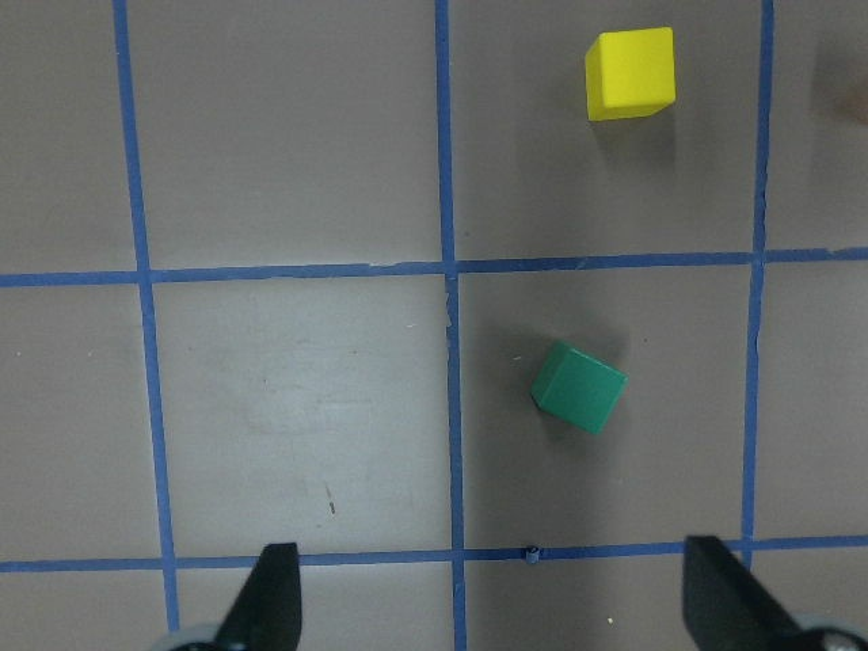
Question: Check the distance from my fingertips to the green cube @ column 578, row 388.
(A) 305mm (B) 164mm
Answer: (A) 305mm

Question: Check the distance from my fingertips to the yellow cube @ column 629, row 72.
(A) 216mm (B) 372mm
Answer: (B) 372mm

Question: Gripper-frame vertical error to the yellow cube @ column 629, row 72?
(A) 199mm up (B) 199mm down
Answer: (A) 199mm up

